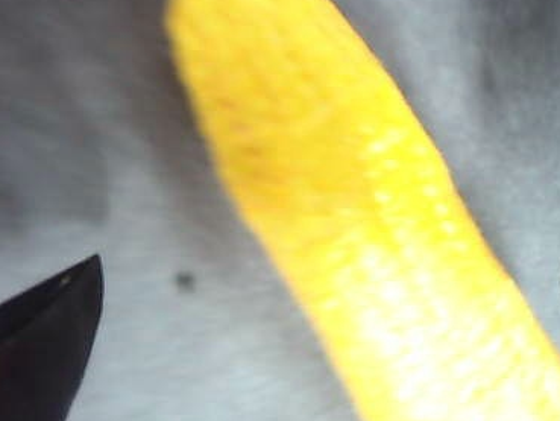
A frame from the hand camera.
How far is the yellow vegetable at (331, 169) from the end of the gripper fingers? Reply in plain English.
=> The gap from the gripper tips to the yellow vegetable is around 26mm.
